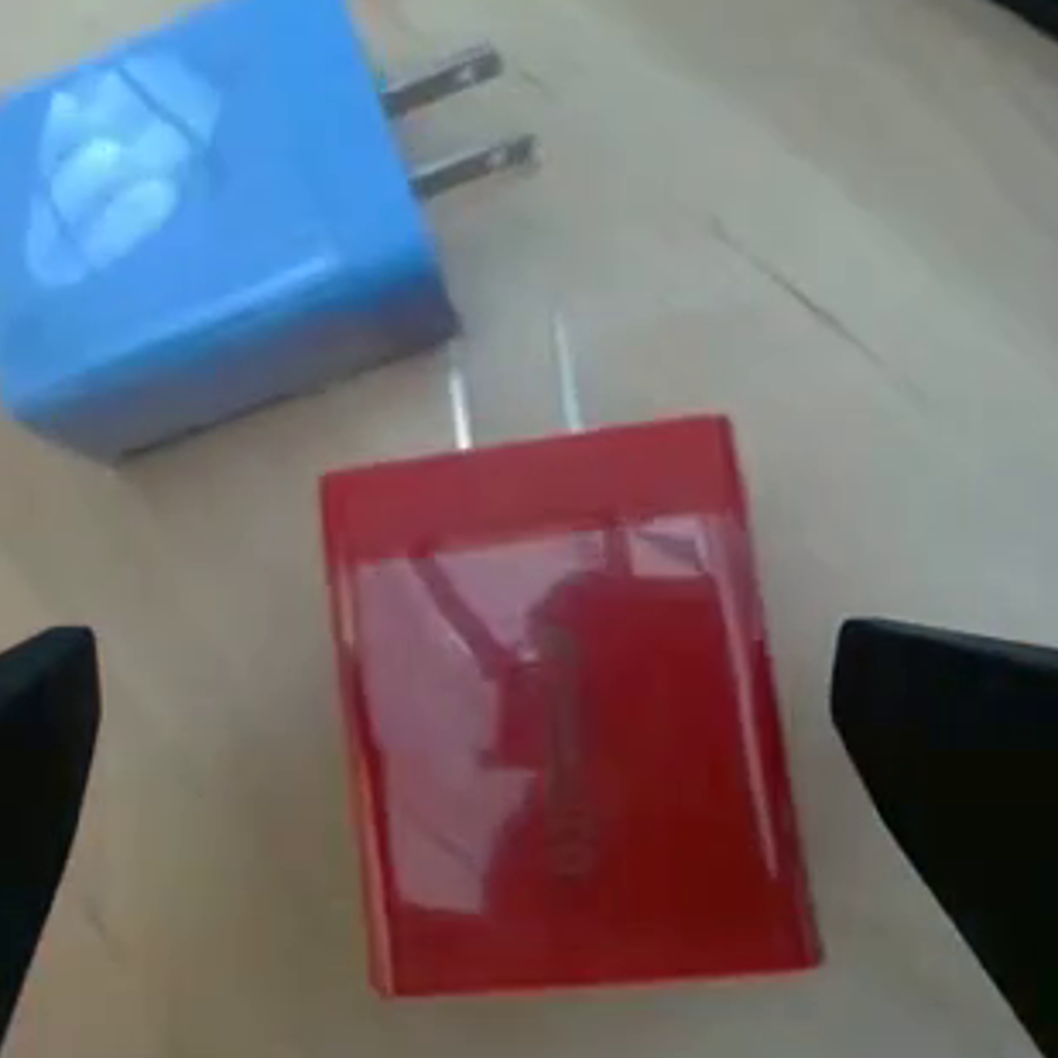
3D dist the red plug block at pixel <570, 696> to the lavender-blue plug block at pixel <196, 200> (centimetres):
7.2
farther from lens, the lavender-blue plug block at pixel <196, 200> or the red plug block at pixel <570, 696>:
lavender-blue plug block
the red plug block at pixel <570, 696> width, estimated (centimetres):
4.4
